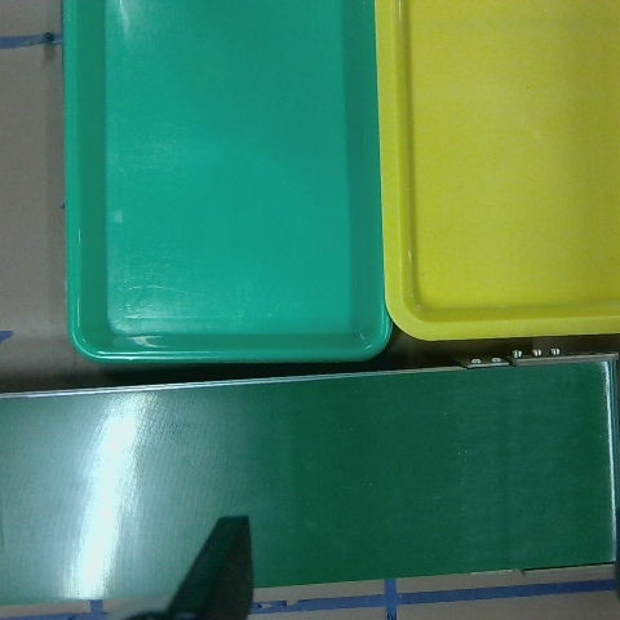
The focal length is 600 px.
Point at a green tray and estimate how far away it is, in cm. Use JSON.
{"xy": [225, 235], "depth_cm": 49.3}
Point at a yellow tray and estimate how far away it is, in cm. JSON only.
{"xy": [544, 123], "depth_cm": 50.3}
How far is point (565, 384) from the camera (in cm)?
44.0
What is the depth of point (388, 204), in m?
0.473
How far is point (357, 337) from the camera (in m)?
0.491
